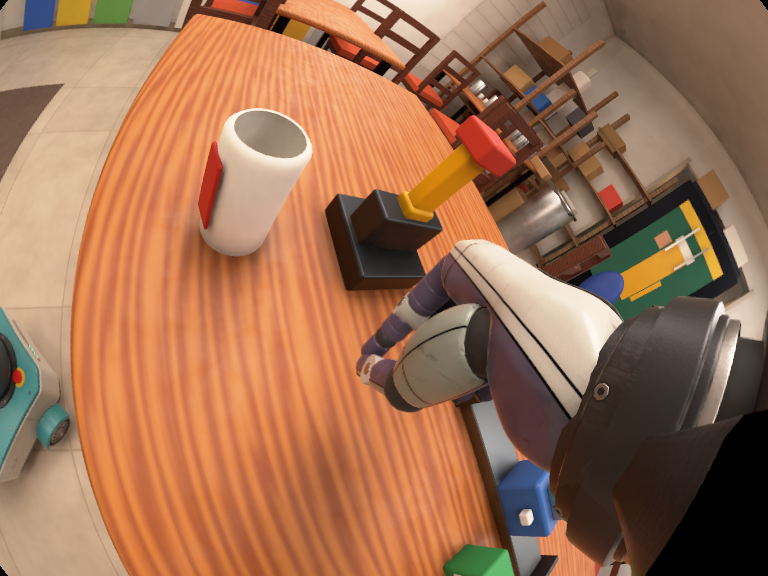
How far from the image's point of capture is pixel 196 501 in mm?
130

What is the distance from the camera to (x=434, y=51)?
2343mm

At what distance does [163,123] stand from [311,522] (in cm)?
44.4

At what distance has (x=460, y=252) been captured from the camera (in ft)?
0.38

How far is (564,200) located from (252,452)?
8.893 feet

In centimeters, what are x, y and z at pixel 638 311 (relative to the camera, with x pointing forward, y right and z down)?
(214.3, 266.1, 24.6)

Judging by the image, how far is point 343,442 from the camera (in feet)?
0.73

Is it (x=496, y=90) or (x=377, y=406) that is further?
(x=496, y=90)

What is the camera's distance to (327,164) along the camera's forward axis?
37.8 centimetres

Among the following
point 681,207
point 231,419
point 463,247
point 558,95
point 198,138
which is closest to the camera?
point 463,247

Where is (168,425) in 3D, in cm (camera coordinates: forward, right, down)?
(14.6, -15.3, 9.8)

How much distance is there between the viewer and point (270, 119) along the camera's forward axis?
0.19 m

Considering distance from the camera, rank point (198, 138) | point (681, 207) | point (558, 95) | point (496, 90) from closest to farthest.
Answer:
point (198, 138) < point (681, 207) < point (558, 95) < point (496, 90)

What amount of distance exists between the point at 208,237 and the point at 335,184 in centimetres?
20.0

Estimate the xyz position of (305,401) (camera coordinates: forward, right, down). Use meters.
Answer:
(0.222, -0.066, 0.096)

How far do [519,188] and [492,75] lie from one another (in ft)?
5.49

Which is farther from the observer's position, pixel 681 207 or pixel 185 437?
pixel 681 207

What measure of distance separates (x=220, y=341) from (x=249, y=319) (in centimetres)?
3.3

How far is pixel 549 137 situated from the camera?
2.28 meters

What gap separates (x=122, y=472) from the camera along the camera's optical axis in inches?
4.16

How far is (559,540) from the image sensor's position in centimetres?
33.0

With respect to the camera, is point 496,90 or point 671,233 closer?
point 671,233

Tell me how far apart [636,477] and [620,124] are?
4.15 meters
